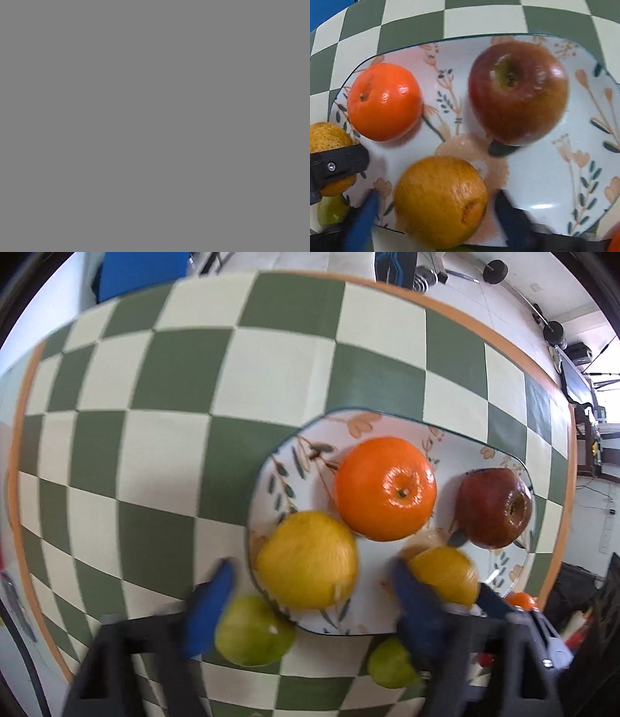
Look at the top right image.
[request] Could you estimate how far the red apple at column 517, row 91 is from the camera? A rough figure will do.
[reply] 9 cm
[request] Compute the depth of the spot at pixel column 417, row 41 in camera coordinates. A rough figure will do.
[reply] 17 cm
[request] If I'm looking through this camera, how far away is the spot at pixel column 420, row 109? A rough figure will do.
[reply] 13 cm
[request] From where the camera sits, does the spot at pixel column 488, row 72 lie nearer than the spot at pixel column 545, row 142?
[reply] yes
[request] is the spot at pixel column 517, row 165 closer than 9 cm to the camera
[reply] no
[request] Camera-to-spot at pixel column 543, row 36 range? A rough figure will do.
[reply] 12 cm
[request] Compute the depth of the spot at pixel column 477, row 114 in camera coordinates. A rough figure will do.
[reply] 10 cm
